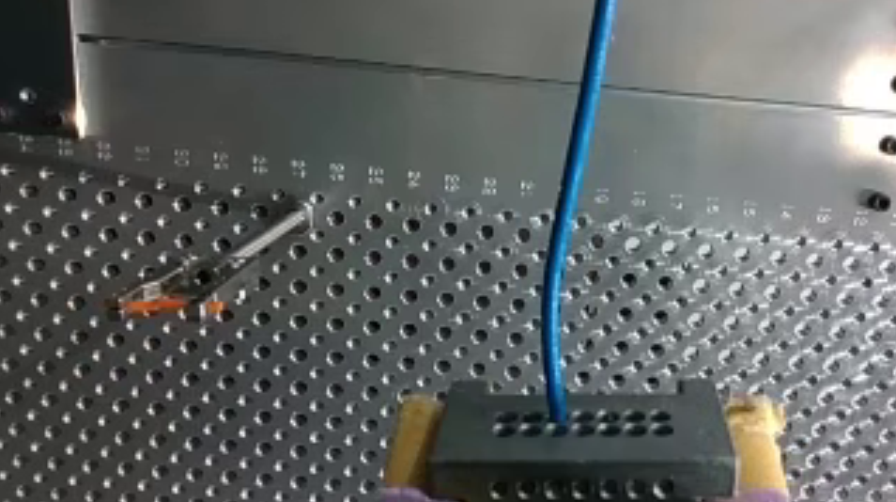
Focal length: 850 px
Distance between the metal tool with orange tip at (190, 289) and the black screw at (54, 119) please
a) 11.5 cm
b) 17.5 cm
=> b)
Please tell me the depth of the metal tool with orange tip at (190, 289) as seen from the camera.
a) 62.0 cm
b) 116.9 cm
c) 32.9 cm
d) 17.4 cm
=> c)
